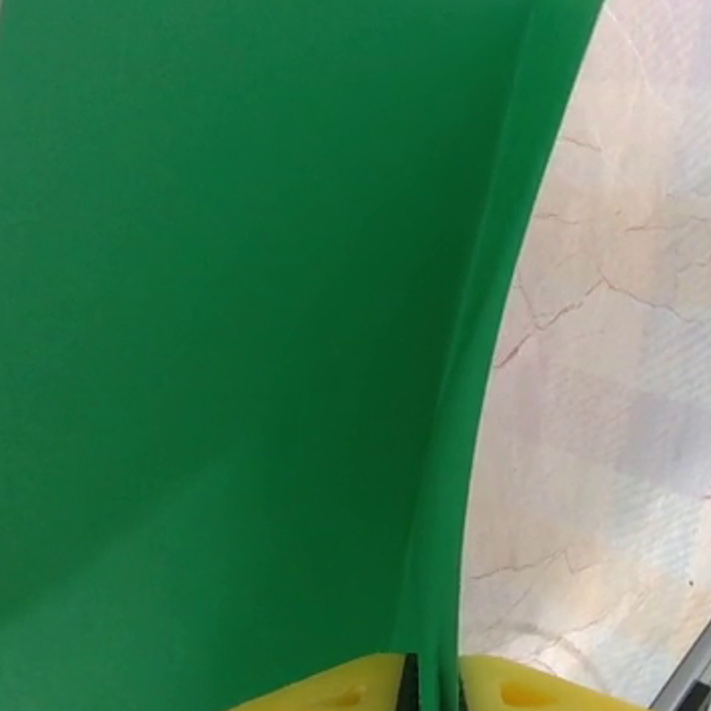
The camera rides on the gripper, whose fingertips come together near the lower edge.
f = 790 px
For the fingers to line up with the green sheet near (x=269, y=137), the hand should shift 2 centimeters to the left.
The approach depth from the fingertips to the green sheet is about 4 centimeters.
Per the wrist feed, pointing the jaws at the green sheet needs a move up.
